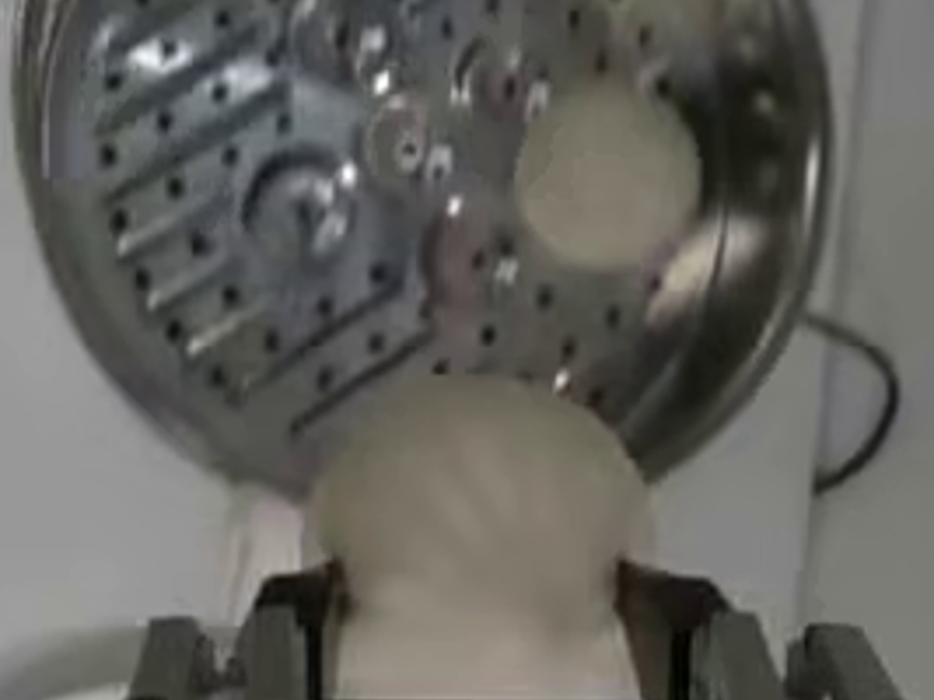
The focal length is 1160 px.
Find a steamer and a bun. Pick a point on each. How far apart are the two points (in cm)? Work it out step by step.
Steamer: pixel (418, 96), depth ≈ 46.6 cm
Bun: pixel (599, 169), depth ≈ 45.2 cm
Gap across the image ≈ 7.8 cm
Depth gap = 46.6 − 45.2 = 1.4 cm
Straight-line distance = √(gap across the image² + depth gap²) = √(7.8² + 1.4²) = 7.9 cm
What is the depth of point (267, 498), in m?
0.392
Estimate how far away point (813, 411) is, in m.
0.668
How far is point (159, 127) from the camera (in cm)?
43.5
